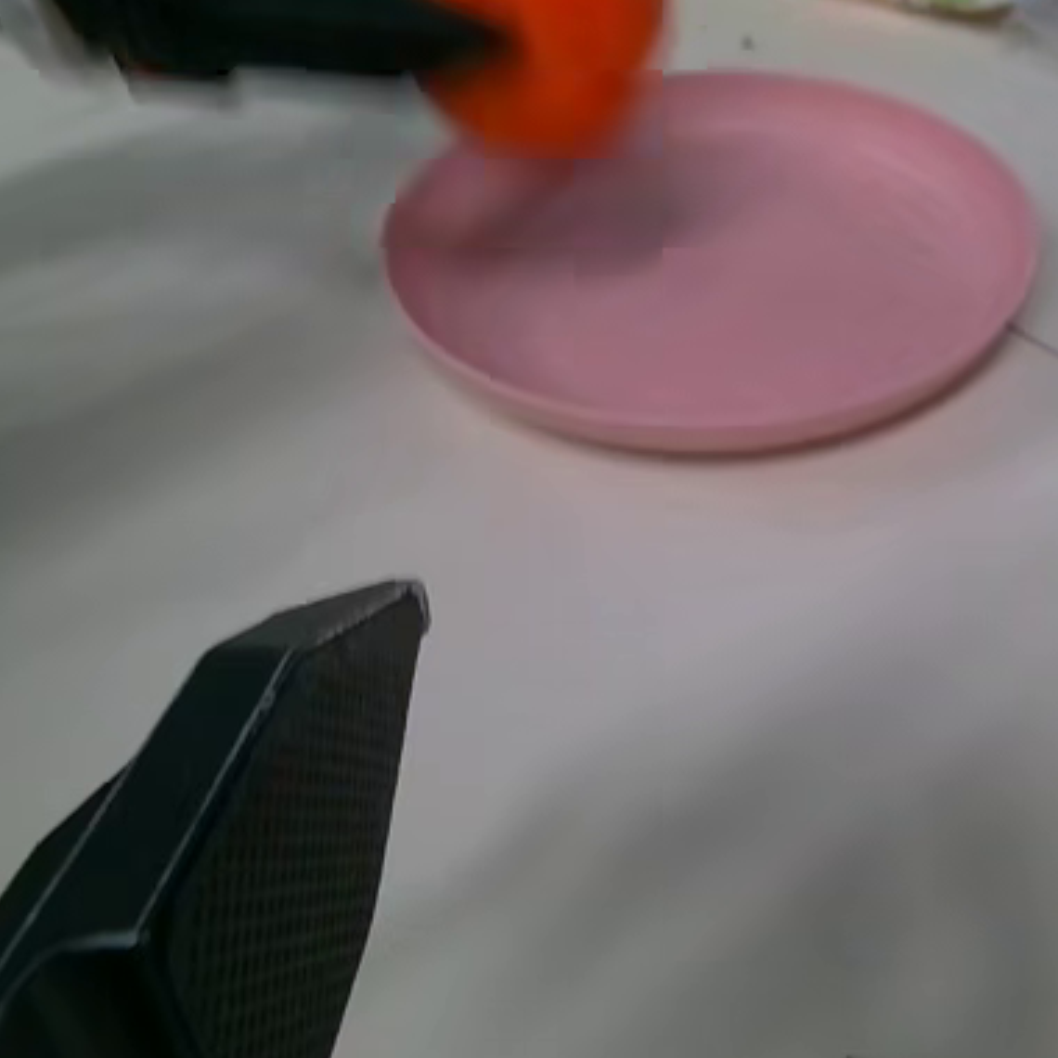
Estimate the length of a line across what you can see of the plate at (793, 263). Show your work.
True size ≈ 19.5 cm
Endpoints: (385, 263), (1037, 263)
Size in pixels = 1037 − 385 = 652 px
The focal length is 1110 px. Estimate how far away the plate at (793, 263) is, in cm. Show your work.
Distance = focal length × true size ÷ size in pixels = 1110 × 19.5 ÷ 652 = 33.2 cm
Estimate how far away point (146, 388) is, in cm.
32.7
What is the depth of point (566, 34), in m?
0.25
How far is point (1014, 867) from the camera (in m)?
0.20
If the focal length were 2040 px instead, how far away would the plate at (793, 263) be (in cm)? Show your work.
Distance = focal length × true size ÷ size in pixels = 2040 × 19.5 ÷ 652 = 61.0 cm
